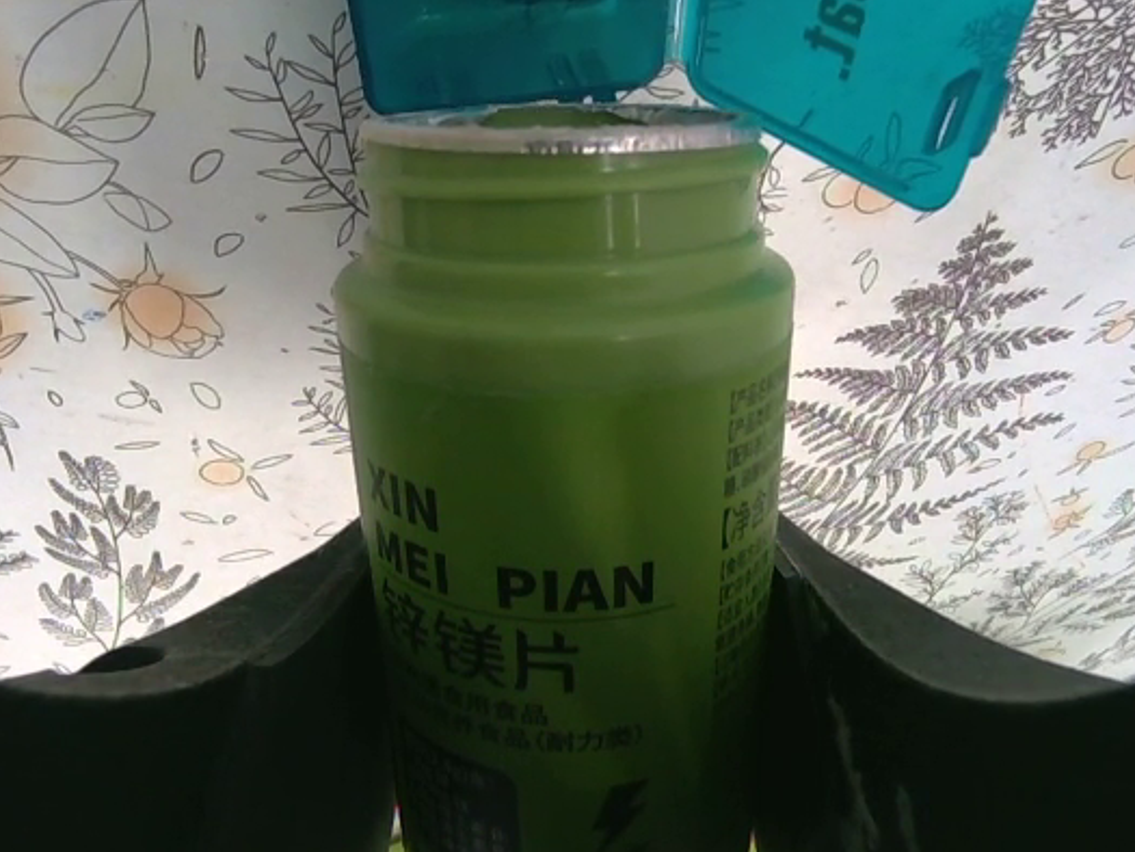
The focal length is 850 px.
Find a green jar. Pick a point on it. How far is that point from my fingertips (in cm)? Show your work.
Where the fingertips would meet: pixel (576, 491), depth ≈ 14.9 cm
Green jar: pixel (567, 297), depth ≈ 7.4 cm
Forward = object depth - fingertip depth = 7.4 - 14.9 = -7.5 cm
Right of the fingertips ≈ 0.0 cm
Down from the fingertips ≈ -2.6 cm
Distance = √(forward² + right² + down²) = √((-7.5)² + 0.0² + (-2.6)²) = 7.9 cm
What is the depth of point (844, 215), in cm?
16.2
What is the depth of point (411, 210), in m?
0.08
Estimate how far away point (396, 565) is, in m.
0.09
